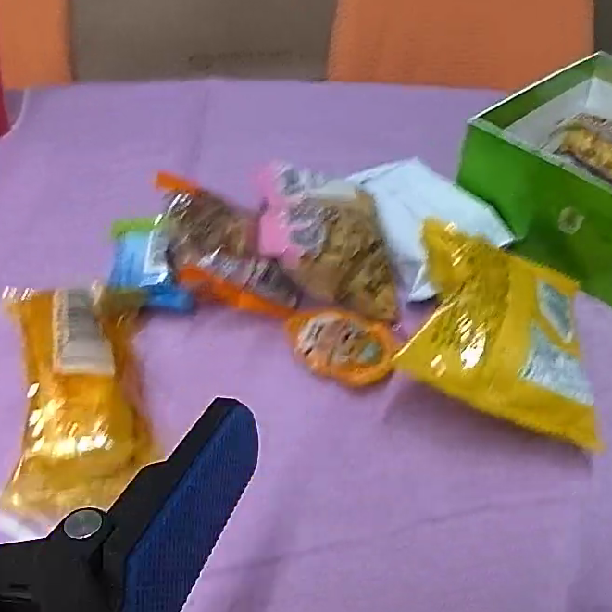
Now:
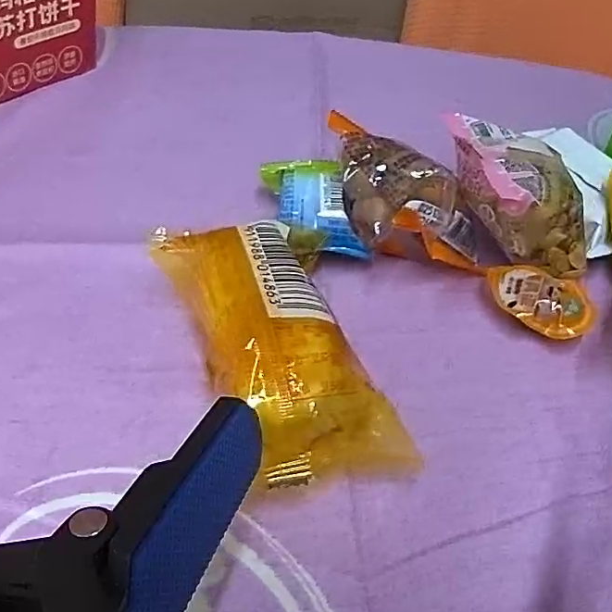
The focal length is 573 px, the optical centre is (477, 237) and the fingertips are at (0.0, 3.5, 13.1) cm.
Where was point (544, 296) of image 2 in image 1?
[339, 343]
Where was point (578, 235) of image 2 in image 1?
[385, 278]
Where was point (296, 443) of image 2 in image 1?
[63, 485]
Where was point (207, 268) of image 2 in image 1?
[31, 327]
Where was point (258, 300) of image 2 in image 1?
[50, 357]
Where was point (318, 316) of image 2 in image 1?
[95, 370]
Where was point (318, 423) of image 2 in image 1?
[83, 468]
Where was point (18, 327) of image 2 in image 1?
out of view
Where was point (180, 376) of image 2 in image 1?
[16, 416]
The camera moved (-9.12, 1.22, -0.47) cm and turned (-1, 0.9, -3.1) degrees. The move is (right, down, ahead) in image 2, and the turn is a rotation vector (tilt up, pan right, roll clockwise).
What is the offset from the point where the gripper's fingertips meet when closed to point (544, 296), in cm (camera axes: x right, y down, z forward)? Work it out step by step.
Same point in image 1: (339, 343)
Lens distortion: small
Without the rotation = (339, 343) rotated by (1, -0.9, 3.1) degrees = (325, 325)
Disparity in x = 325 - 544 = -219 px
Pixels from centre = 325 - 477 = -152 px
Depth = (focal length * move right - pixels from centre * move ahead) / disparity = (573 * (-9.12) - (-152) * (-0.47)) / (-219) = (-5225.76 - 71.44) / (-219) = -5297.2 / (-219) = 24.2 cm
Right of the camera = (x - centre x) * depth / focal length = (544 - 477) * 24.2 / 573 = 2.8 cm
Down from the camera = (y - centre y) * depth / focal length = (296 - 237) * 24.2 / 573 = 2.5 cm
From the fingertips = (right, down, depth) - fingertips = (2.8, 2.5, 24.2) - (0.0, 3.5, 13.1) = (2.8, -1.0, 11.1) cm
Between the fingers? no
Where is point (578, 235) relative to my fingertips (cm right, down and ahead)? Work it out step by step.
Same point in image 1: (385, 278)
Lens distortion: small
Without the rotation = (385, 278) rotated by (1, -0.9, 3.1) degrees = (374, 263)
Disparity in x = 374 - 578 = -204 px
Pixels from centre = 374 - 477 = -103 px
Depth = (focal length * move right - pixels from centre * move ahead) / disparity = (573 * (-9.12) - (-103) * (-0.47)) / (-204) = (-5225.76 - 48.41) / (-204) = -5274.17 / (-204) = 25.9 cm
Right of the camera = (x - centre x) * depth / focal length = (578 - 477) * 25.9 / 573 = 4.6 cm
Down from the camera = (y - centre y) * depth / focal length = (235 - 237) * 25.9 / 573 = -0.1 cm
From the fingertips = (right, down, depth) - fingertips = (4.6, -0.1, 25.9) - (0.0, 3.5, 13.1) = (4.6, -3.6, 12.8) cm
Between the fingers? no
